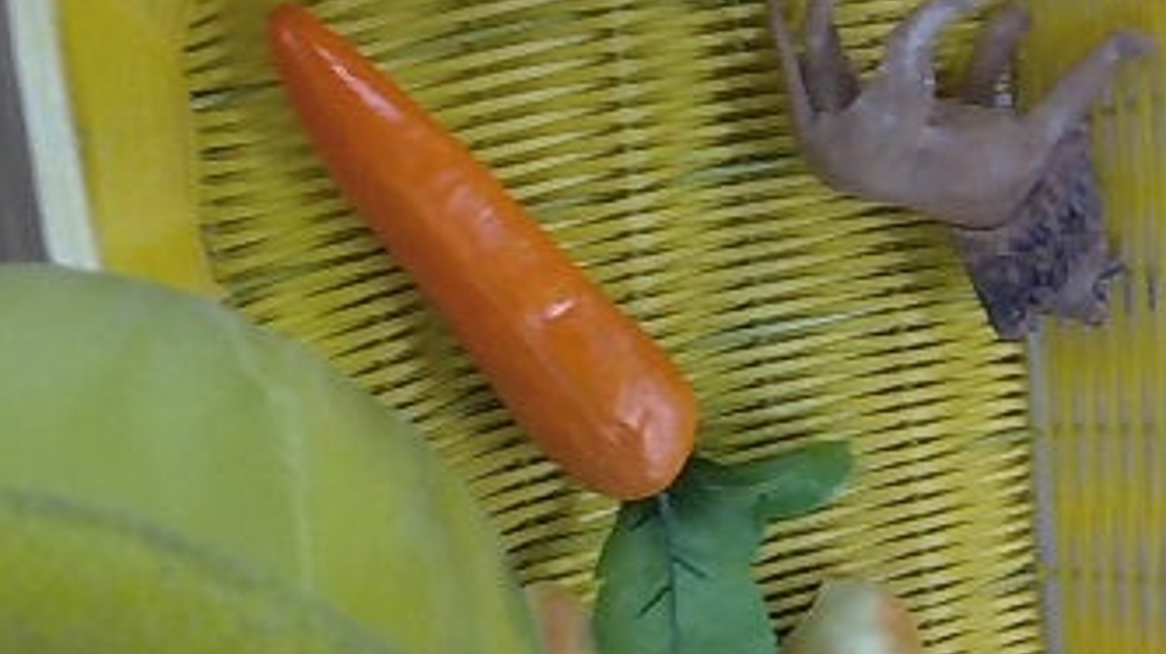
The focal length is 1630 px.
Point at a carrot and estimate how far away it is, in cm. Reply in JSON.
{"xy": [586, 382], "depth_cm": 37.2}
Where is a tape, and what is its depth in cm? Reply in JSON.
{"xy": [71, 494], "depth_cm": 12.0}
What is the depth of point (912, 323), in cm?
43.8
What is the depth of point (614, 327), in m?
0.376
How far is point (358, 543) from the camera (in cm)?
13.3
